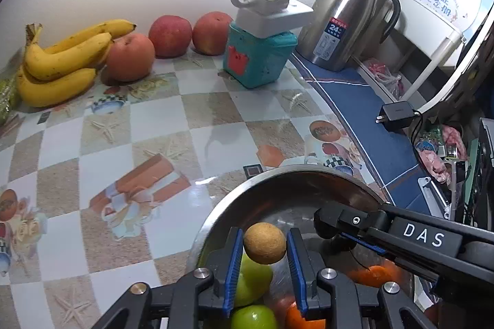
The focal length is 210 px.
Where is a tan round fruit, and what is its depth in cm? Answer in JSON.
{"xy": [265, 244], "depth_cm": 11.2}
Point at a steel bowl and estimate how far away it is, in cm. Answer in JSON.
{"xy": [284, 197], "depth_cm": 20.4}
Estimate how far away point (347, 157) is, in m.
0.273
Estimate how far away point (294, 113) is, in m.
0.286
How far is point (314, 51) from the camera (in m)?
0.378
